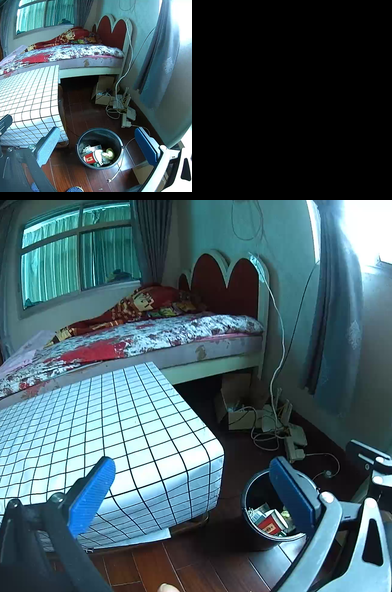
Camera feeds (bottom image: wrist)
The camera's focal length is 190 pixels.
The white checked cloth @ <75, 428> and the point at <233, 419>: which one is nearer to the camera?
[a] the point at <233, 419> [b] the white checked cloth @ <75, 428>
-> [b] the white checked cloth @ <75, 428>
Estimate the real-world distance between the point at <146, 480> and the white checked cloth @ <75, 428>.
[a] 134 mm [b] 71 mm [c] 253 mm [d] 477 mm
-> [c] 253 mm
Identify the one closer to the camera: the point at <146, 480> or the bed @ <151, 341>.
[a] the point at <146, 480> [b] the bed @ <151, 341>
-> [a] the point at <146, 480>
Say the depth of the point at <321, 288>.
[a] 304 mm [b] 506 mm
-> [b] 506 mm
Work out how far the point at <46, 405> is from the camera's viewpoint.
[a] 490 mm [b] 276 mm
-> [a] 490 mm
